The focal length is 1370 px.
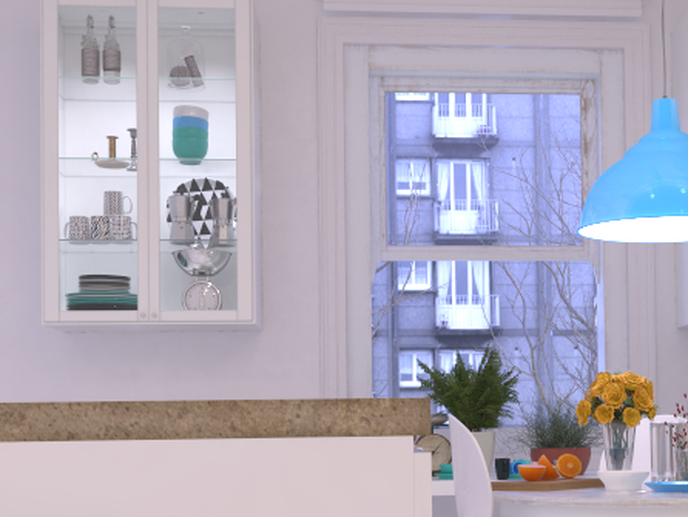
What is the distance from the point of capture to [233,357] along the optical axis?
5.89 meters

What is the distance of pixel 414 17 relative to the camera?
6.07m

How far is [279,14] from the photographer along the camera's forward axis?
19.9 ft

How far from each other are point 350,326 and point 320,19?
52.1 inches

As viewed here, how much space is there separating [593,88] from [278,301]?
170 centimetres

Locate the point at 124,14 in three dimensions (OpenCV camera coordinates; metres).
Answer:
(-0.85, -0.95, 5.67)

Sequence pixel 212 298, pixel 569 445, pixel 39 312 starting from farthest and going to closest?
pixel 39 312, pixel 212 298, pixel 569 445

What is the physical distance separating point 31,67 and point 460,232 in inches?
76.1

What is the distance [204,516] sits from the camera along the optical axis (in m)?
1.60

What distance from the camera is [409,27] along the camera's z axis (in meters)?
6.06

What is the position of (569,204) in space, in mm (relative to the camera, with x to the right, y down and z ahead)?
(1011, -245, 6107)

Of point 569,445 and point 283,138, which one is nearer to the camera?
point 569,445

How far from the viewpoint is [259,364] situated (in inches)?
232

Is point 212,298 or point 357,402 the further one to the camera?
point 212,298

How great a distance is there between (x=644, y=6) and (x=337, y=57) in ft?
4.50

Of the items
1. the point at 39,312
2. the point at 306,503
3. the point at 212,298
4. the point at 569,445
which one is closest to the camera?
the point at 306,503

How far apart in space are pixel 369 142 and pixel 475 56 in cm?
60

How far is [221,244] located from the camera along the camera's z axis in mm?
5549

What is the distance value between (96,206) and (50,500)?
13.3ft

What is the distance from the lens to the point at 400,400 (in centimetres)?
161

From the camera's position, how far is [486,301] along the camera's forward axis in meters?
9.26

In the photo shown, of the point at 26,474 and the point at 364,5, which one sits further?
the point at 364,5

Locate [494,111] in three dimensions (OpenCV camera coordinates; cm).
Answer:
(67, -65, 616)
